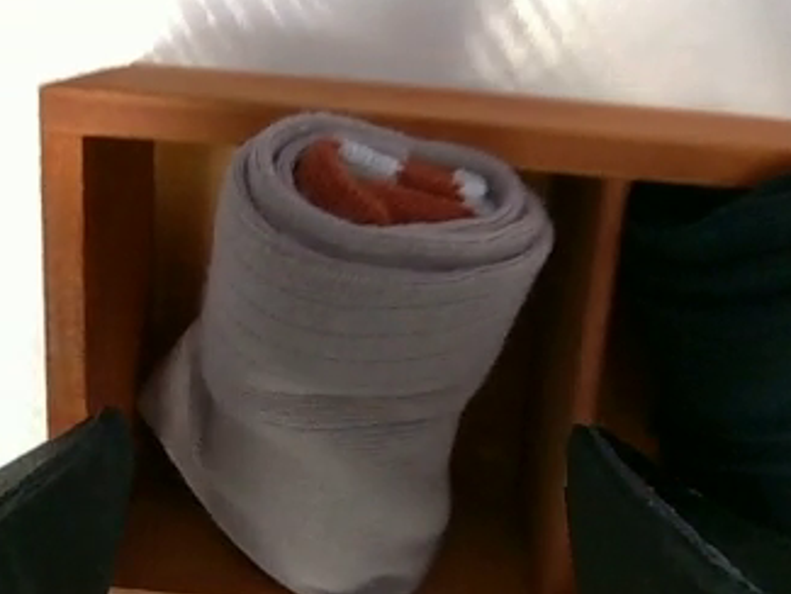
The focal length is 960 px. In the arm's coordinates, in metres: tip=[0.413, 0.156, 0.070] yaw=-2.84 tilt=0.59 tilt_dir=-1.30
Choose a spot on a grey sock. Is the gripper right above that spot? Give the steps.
Grey sock: at (307, 400)
Going straight down, the gripper lands at: (345, 440)
Error right in the picture: about -0.005 m
Error up in the picture: about 0.007 m
Picture right, in the arm's axes = (cos(yaw), sin(yaw)) = (cos(-2.84), sin(-2.84)) = (-0.955, -0.297)
Picture up, in the arm's axes = (-sin(yaw), cos(yaw)) = (0.297, -0.955)
Move = error right * picture right + error up * picture up = -0.005 * (-0.955, -0.297) + 0.007 * (0.297, -0.955) = (0.007, -0.005) m
Target = tip + move = (0.413, 0.156) + (0.007, -0.005) = (0.420, 0.151) m
Distance to move = sqrt(0.007^2 + (-0.005)^2) = 0.009 m
Lined up (within 0.02 m)? 0.009 < 0.02, so yes
